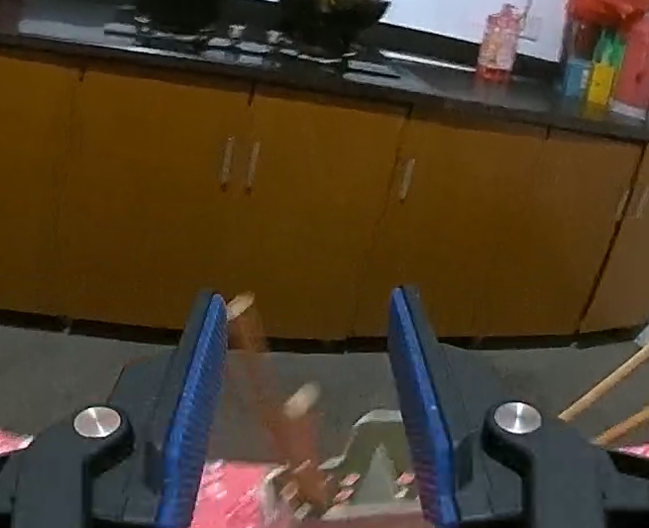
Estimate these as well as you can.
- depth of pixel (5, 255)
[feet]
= 4.4
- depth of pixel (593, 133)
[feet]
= 5.2
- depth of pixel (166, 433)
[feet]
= 0.3
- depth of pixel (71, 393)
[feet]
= 4.3
